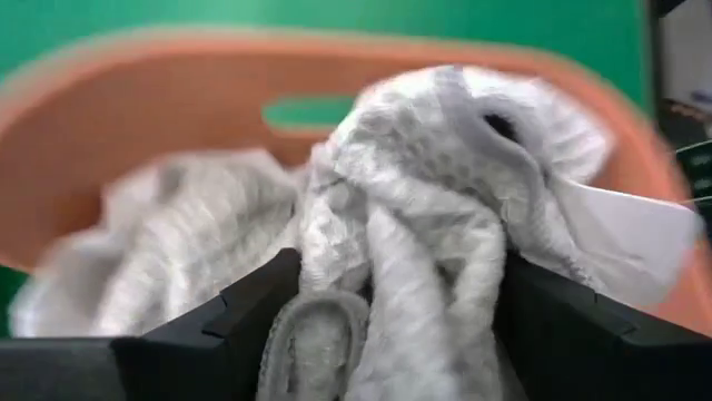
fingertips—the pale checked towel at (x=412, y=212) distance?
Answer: 30 mm.
